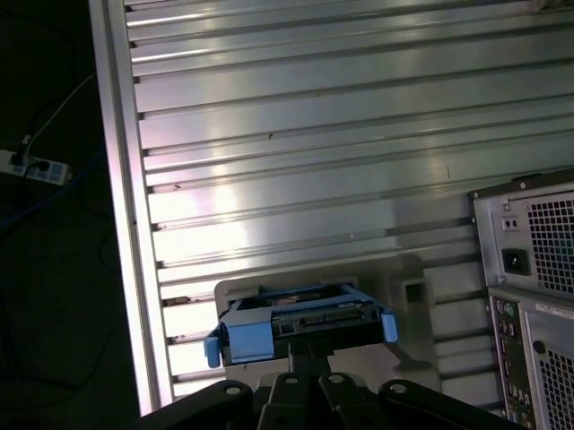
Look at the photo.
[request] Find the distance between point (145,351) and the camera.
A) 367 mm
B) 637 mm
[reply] A
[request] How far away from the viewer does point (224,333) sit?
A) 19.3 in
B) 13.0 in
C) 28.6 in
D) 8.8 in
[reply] D
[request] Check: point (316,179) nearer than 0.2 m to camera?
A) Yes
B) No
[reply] B
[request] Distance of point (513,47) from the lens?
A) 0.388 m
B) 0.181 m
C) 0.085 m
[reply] A
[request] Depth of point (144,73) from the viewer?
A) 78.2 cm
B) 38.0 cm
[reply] B
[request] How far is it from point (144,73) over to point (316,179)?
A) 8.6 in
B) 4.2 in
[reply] A
